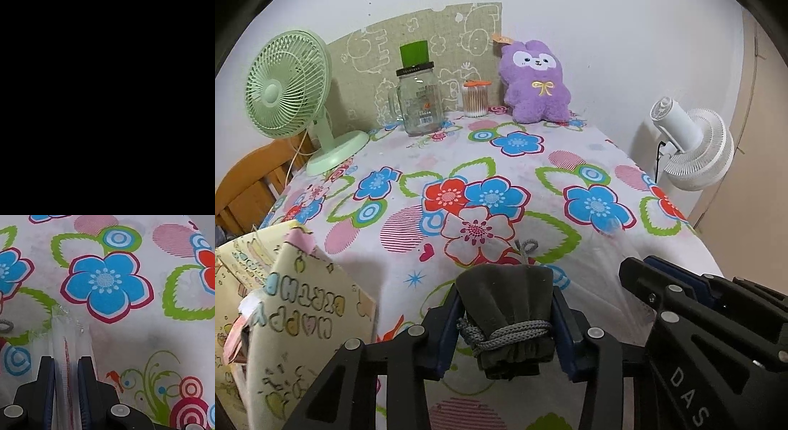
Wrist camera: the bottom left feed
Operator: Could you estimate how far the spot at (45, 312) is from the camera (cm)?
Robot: 19.7 cm.
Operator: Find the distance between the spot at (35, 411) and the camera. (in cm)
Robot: 7.9 cm.
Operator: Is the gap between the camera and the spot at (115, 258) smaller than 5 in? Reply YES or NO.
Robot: NO.
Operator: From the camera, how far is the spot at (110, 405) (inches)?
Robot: 3.5 in.
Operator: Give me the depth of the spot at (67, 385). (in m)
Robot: 0.128 m.
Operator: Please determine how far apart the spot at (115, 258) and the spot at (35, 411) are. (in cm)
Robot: 18.5 cm.
